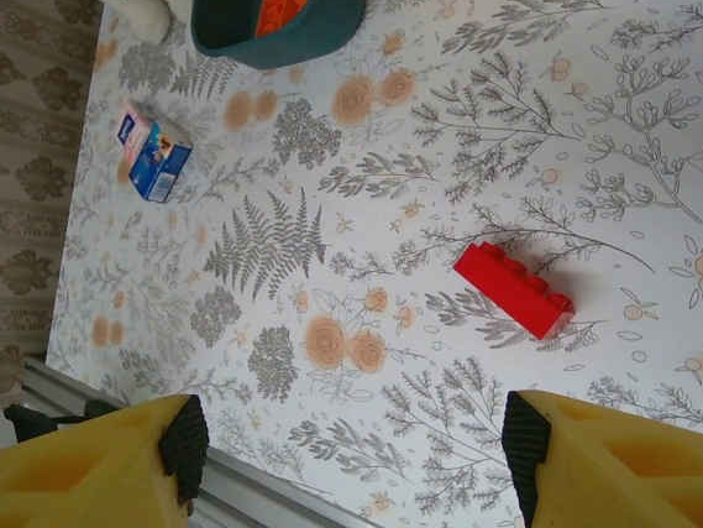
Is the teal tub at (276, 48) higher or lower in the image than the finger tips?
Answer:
higher
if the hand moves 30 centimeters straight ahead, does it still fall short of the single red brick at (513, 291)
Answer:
no
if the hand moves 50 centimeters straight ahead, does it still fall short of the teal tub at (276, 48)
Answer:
no
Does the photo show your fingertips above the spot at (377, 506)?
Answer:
yes
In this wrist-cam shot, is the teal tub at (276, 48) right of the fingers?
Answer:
no
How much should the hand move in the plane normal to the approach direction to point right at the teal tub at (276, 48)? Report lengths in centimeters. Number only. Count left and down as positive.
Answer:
[5.9, -4.0]
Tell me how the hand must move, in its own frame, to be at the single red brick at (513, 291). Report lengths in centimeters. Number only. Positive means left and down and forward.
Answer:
[-8.9, 6.9, 15.4]
